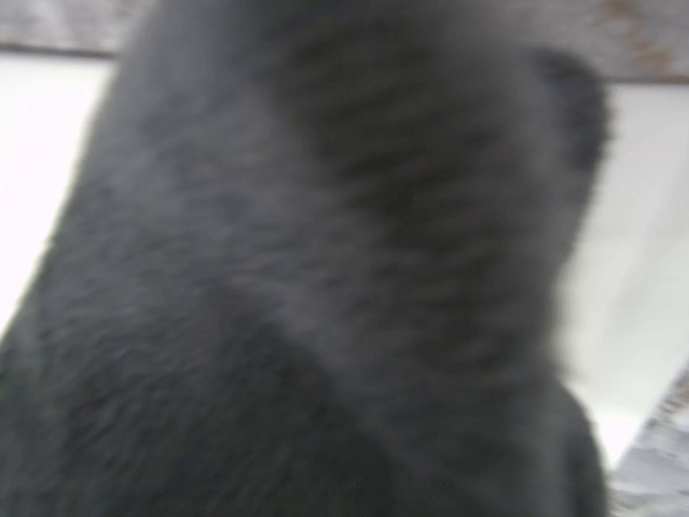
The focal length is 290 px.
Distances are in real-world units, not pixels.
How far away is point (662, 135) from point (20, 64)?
0.14m

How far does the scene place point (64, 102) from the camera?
0.217ft

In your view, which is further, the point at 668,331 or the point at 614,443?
the point at 614,443

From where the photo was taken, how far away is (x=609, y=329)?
8.7cm

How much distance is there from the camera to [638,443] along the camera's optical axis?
0.11 m

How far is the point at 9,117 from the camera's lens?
2.62 inches

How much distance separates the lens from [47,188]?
0.07 m

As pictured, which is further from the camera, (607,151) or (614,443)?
(614,443)

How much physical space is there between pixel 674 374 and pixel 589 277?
0.05 m

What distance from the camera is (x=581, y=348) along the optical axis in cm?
9.0

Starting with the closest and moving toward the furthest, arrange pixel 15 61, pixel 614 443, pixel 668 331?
pixel 15 61
pixel 668 331
pixel 614 443

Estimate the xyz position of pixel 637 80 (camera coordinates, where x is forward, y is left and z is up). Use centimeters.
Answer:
(6.1, -6.3, 3.6)

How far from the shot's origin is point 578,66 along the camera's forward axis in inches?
2.40

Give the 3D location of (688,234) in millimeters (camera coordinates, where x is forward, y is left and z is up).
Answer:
(73, -88, 6)

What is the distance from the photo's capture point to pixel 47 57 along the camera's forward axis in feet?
0.20

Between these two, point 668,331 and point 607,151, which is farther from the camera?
point 668,331

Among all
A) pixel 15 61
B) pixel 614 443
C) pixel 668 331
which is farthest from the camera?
pixel 614 443

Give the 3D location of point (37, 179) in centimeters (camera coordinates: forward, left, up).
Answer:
(7.1, 7.5, 1.8)

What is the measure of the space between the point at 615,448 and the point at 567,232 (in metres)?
0.10

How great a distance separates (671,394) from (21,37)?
203 millimetres

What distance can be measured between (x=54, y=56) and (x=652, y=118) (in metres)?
0.13

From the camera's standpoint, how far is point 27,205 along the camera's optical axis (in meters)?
0.07

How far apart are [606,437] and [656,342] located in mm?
44
